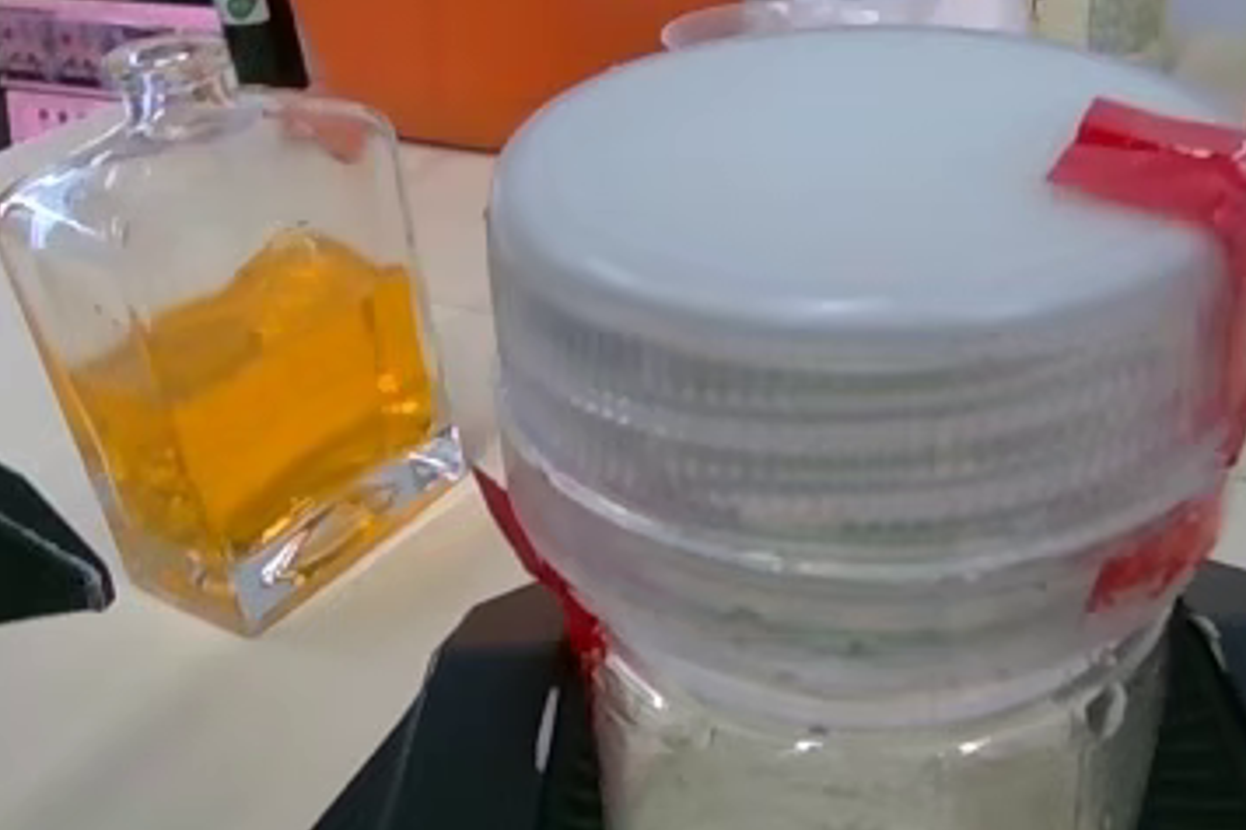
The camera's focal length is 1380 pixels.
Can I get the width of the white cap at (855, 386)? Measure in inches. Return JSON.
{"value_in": 1.3}
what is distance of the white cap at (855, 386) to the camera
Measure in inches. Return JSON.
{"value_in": 2.2}
